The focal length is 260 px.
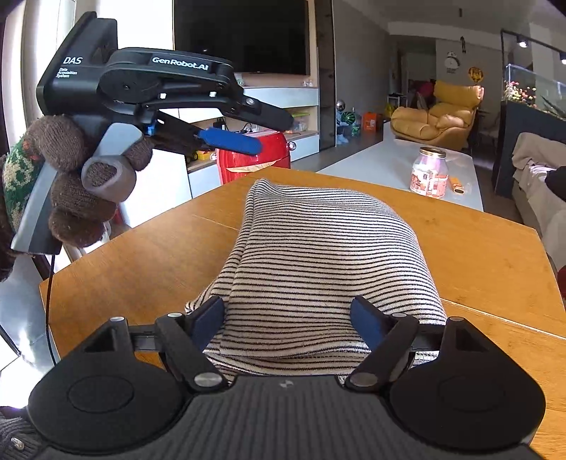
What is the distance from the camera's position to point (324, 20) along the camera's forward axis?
2240mm

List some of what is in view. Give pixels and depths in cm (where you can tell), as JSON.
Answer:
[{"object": "honey-coloured wooden table", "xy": [495, 255], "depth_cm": 26.9}, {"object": "glossy red cylindrical appliance", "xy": [253, 157]}, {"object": "yellow leather armchair", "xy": [437, 113]}, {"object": "gold lid", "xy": [433, 153], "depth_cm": 66.9}, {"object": "white low table", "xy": [389, 163], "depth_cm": 106.3}, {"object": "brown knitted glove", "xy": [71, 184], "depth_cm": 12.7}]

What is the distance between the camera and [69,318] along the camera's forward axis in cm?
20.7

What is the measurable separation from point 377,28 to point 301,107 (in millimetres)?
3280

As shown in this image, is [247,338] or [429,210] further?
[429,210]

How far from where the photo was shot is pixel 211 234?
1.140ft

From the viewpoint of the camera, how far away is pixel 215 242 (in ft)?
1.082

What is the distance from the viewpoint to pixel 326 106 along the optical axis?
2794mm

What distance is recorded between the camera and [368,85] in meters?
3.953

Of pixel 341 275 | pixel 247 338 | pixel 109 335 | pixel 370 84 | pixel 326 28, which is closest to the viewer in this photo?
pixel 109 335

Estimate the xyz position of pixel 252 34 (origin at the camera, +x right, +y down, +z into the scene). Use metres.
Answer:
(-0.287, -1.743, 1.726)

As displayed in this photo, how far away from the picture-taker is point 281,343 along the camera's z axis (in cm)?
11.9

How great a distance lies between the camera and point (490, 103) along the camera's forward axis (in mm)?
3343

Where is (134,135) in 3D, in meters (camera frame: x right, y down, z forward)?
(-0.108, -0.075, 0.155)

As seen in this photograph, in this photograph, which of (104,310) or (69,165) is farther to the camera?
(104,310)

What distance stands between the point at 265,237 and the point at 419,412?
0.436 ft

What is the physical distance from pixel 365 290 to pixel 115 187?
0.170m

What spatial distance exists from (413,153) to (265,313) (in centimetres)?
139.3
